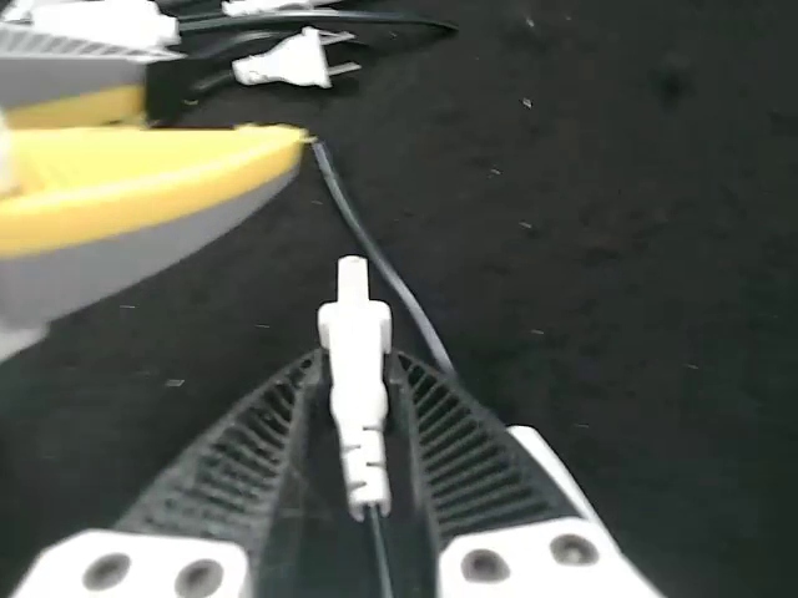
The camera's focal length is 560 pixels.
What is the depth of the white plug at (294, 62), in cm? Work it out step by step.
Physical size ≈ 2.1 cm
Edges: (294, 83), (296, 35)
Size in the image = √((296 - 294)² + (83 - 35)²) = 48 px
Distance = focal length × physical size / size in the image = 560 × 2.1 / 48 = 24.5 cm
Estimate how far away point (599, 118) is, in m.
0.251
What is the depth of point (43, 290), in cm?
9.3
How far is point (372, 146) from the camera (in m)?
0.241
